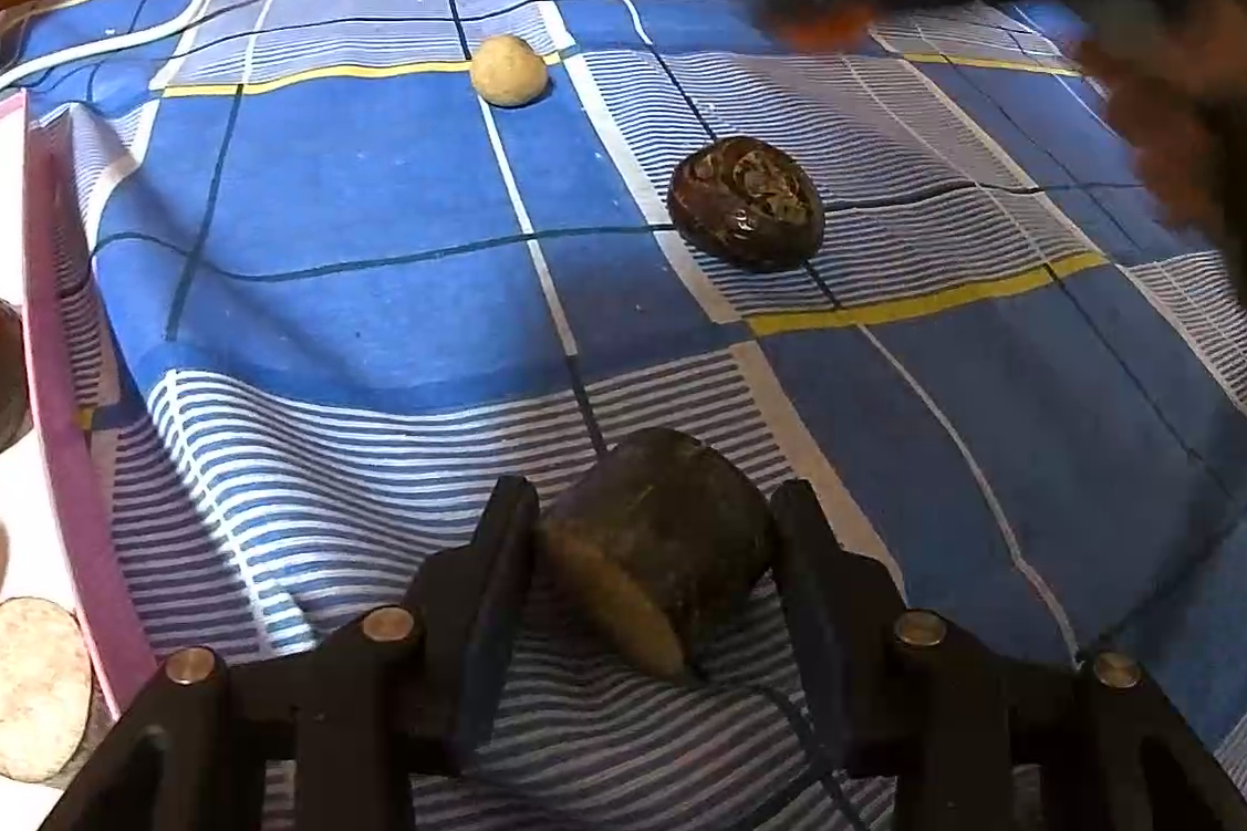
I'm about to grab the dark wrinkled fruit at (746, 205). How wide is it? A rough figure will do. 46 mm
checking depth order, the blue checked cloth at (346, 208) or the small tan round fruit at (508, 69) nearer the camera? the blue checked cloth
